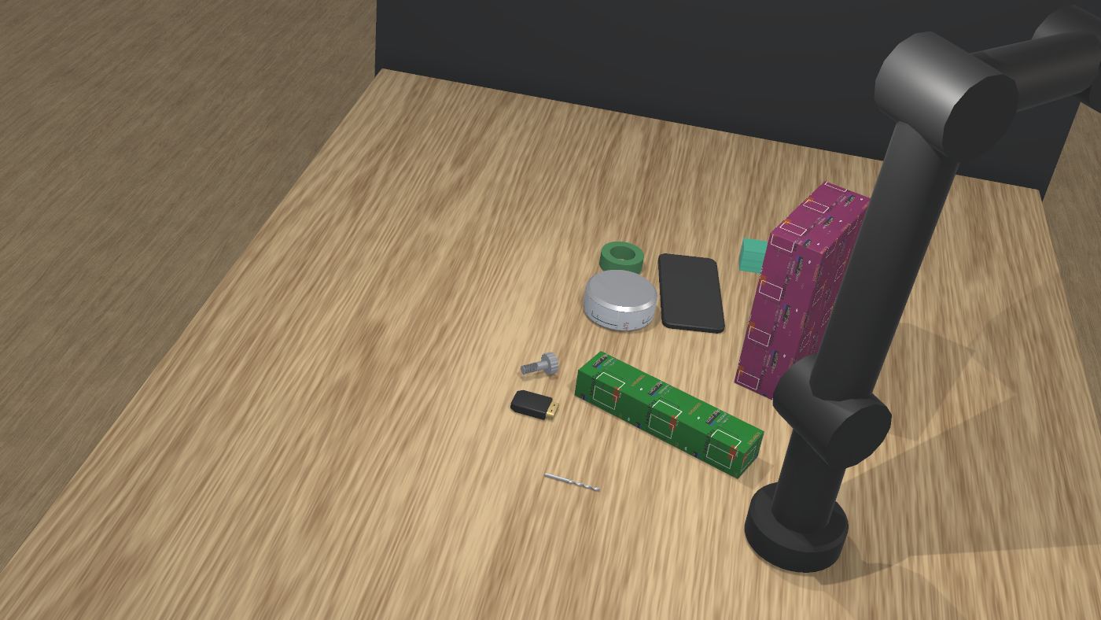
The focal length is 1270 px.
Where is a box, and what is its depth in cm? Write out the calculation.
Pixel: (799, 285)
Edge pixels: (759, 393), (831, 183)
Size in pixels = sqrt((831 - 759)^2 + (393 - 183)^2) = 222 px
Actual size ≈ 24.4 cm
Distance from the camera = focal length * actual size / size in pixels = 1270 * 24.4 / 222 = 139.6 cm
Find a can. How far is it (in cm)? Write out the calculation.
Pixel: (620, 300)
Edge pixels: (585, 294), (655, 307)
Size in pixels = sqrt((655 - 585)^2 + (307 - 294)^2) = 71 px
Actual size ≈ 8.3 cm
Distance from the camera = focal length * actual size / size in pixels = 1270 * 8.3 / 71 = 148.5 cm
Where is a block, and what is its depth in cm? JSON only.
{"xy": [752, 255], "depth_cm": 159.9}
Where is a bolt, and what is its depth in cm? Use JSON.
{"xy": [545, 364], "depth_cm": 138.7}
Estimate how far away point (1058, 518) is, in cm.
129.4
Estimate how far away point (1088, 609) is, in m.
1.195
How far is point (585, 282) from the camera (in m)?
1.554
